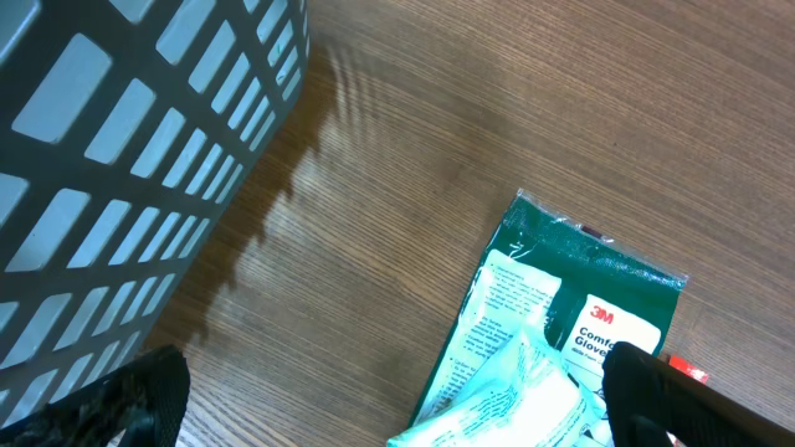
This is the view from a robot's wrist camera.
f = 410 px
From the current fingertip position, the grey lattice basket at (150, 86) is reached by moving 74 millimeters left, 57 millimeters up and 55 millimeters forward.
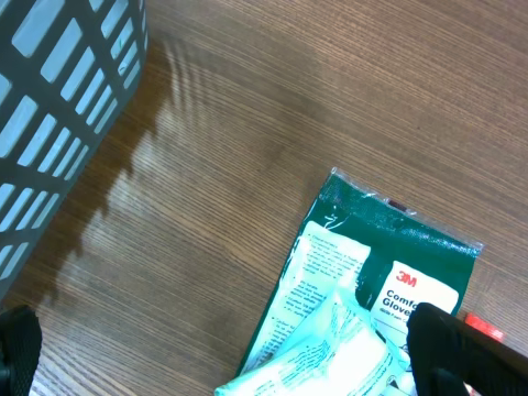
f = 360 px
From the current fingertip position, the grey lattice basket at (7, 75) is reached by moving 74 millimeters left, 57 millimeters up and 55 millimeters forward.
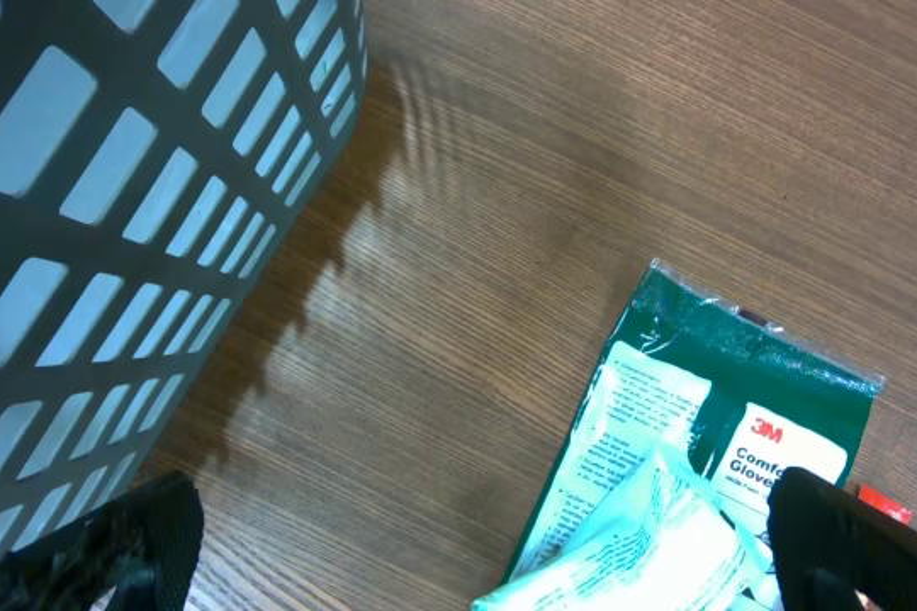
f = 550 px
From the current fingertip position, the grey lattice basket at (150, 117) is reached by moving 74 millimeters left, 57 millimeters up and 55 millimeters forward.
